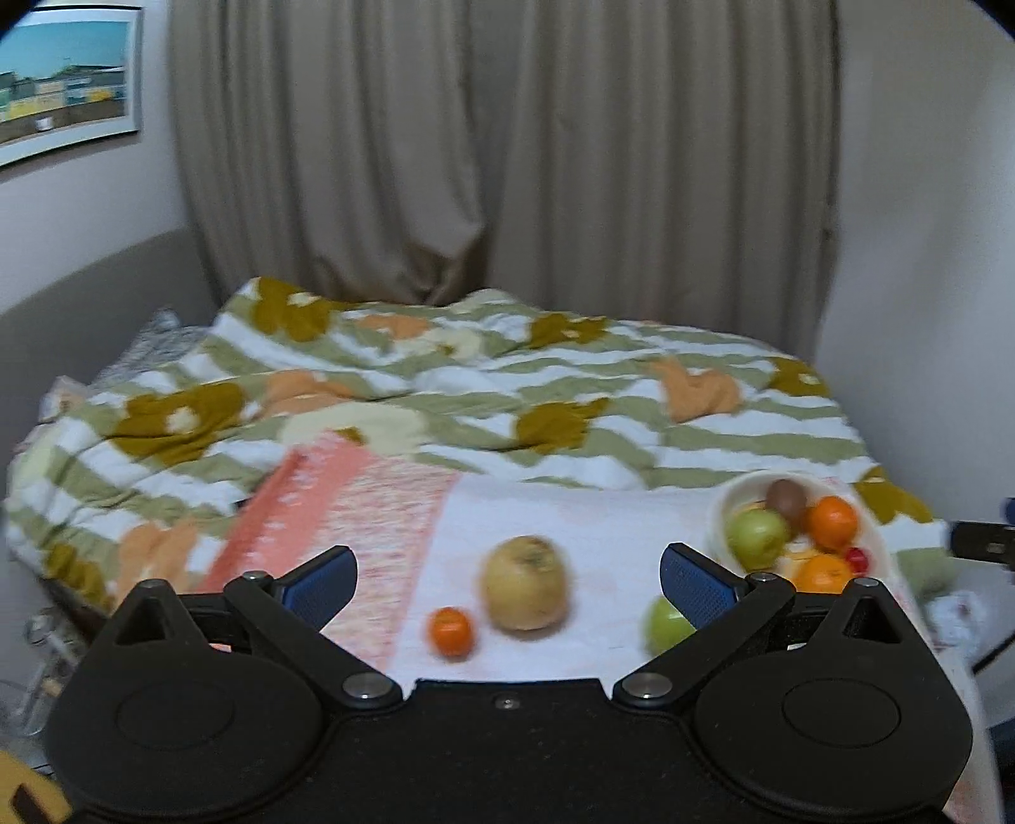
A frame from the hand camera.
**Question:** Width of the pear please. (Unit: m) Return JSON.
**Answer:** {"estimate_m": 0.066}

**Question:** The pear at pixel column 524, row 582 to the towel at pixel column 608, row 526, how far? (Unit: m) Return JSON.
**Answer:** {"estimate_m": 0.143}

**Question:** Camera-to-towel range? (Unit: m) Return JSON.
**Answer:** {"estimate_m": 0.434}

